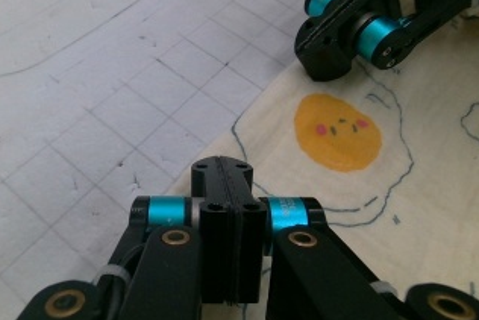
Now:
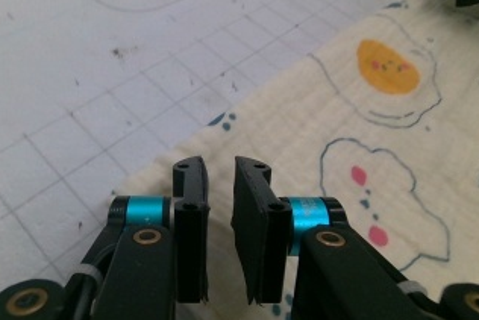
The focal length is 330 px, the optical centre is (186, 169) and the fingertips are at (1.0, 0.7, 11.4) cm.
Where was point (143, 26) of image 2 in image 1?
[11, 99]
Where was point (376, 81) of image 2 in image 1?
[324, 153]
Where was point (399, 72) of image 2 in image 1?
[354, 133]
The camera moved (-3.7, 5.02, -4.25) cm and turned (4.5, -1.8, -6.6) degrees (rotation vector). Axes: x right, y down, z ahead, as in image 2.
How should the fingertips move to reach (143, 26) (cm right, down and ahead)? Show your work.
Match in image 1: (11, 99)
Lens distortion: small
Without the rotation = (11, 99) rotated by (-4.5, 1.8, 6.6) degrees = (34, 108)
Disparity in x = 34 - 143 = -109 px
Pixels from centre = 34 - 186 = -152 px
Depth = (focal length * move right - pixels from centre * move ahead) / disparity = (330 * (-3.7) - (-152) * (-4.25)) / (-109) = (-1221 - 646) / (-109) = -1867 / (-109) = 17.1 cm
Right of the camera = (x - centre x) * depth / focal length = (143 - 186) * 17.1 / 330 = -2.2 cm
Down from the camera = (y - centre y) * depth / focal length = (26 - 169) * 17.1 / 330 = -7.4 cm
Offset = (right, down, depth) - fingertips = (-2.2, -7.4, 17.1) - (1.0, 0.7, 11.4) = (-3.2, -8.1, 5.7) cm
Between the fingers? no
